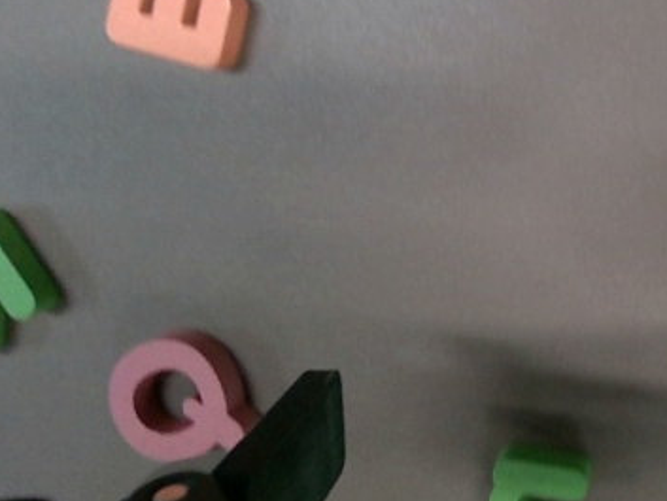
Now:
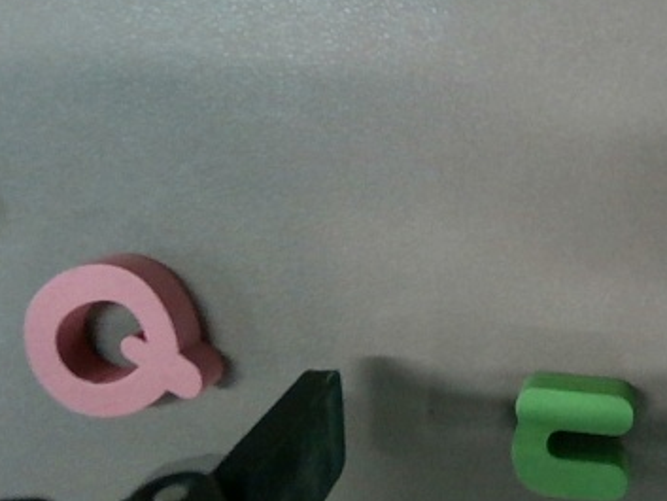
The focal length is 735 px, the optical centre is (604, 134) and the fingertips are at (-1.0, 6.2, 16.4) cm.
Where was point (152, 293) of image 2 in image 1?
[207, 364]
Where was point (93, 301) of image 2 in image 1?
[161, 369]
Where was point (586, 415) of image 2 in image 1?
[549, 483]
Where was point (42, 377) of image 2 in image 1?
[121, 429]
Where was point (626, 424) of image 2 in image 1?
[582, 491]
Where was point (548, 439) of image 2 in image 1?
out of view
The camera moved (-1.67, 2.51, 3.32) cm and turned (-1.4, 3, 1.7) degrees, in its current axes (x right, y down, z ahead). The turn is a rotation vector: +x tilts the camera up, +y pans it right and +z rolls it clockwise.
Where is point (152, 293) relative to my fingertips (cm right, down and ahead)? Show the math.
Match in image 1: (207, 364)
Lens distortion: small
Without the rotation = (207, 364) rotated by (1.4, -3, -1.7) degrees = (166, 363)
Disparity in y = 363 - 293 = 70 px
Pixels from centre = 363 - 134 = 229 px
Depth = (focal length * move down - pixels from centre * move ahead) / disparity = (735 * 2.51 - 229 * 3.32) / 70 = (1844.85 - 760.28) / 70 = 1084.57 / 70 = 15.5 cm
Right of the camera = (x - centre x) * depth / focal length = (152 - 604) * 15.5 / 735 = -9.5 cm
Down from the camera = (y - centre y) * depth / focal length = (293 - 134) * 15.5 / 735 = 3.4 cm
From the fingertips = (right, down, depth) - fingertips = (-9.5, 3.4, 15.5) - (-1.0, 6.2, 16.4) = (-8.5, -2.8, -0.9) cm
Would the fingertips close on that exact spot? no
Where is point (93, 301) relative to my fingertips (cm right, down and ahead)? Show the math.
Match in image 1: (161, 369)
Lens distortion: small
Without the rotation = (161, 369) rotated by (1.4, -3, -1.7) degrees = (118, 371)
Disparity in y = 371 - 301 = 70 px
Pixels from centre = 371 - 134 = 237 px
Depth = (focal length * move down - pixels from centre * move ahead) / disparity = (735 * 2.51 - 237 * 3.32) / 70 = (1844.85 - 786.84) / 70 = 1058.01 / 70 = 15.1 cm
Right of the camera ≈ -10.7 cm
Down from the camera ≈ 3.4 cm
From the fingertips = (right, down, depth) - fingertips = (-10.7, 3.4, 15.1) - (-1.0, 6.2, 16.4) = (-9.7, -2.8, -1.3) cm
Would the fingertips close on that exact spot? no
